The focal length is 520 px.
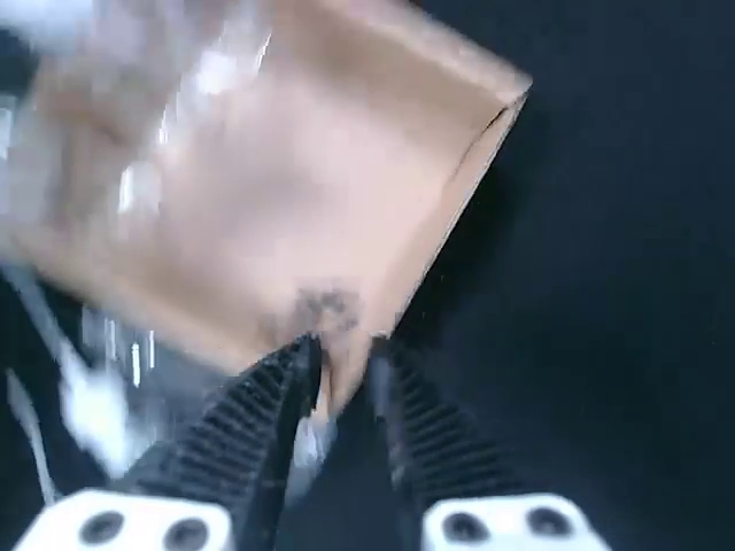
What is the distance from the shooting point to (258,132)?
0.232 metres

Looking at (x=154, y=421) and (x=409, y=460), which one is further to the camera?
(x=154, y=421)

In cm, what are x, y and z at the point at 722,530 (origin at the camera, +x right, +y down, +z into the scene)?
(18.4, 13.2, 26.1)

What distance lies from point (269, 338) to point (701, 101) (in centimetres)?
22.7

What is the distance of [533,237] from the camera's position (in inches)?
9.56

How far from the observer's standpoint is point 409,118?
0.763 ft

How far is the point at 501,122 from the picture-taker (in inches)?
8.17

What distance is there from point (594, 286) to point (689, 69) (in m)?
0.110

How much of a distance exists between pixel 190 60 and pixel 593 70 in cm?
18.2

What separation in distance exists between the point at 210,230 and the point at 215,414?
0.480ft

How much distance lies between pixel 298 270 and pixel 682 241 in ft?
0.594

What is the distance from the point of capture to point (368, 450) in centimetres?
24.7

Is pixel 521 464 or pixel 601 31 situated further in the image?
pixel 601 31

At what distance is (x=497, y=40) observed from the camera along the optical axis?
0.780 feet

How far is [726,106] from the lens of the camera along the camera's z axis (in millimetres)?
244

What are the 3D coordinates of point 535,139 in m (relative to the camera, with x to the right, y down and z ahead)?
(0.081, -0.060, 0.240)

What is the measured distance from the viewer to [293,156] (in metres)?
0.233

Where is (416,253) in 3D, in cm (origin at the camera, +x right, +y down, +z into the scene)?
(2.4, -0.7, 22.4)

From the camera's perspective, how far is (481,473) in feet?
0.280

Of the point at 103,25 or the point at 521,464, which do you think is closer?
the point at 521,464

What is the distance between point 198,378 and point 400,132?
142 mm
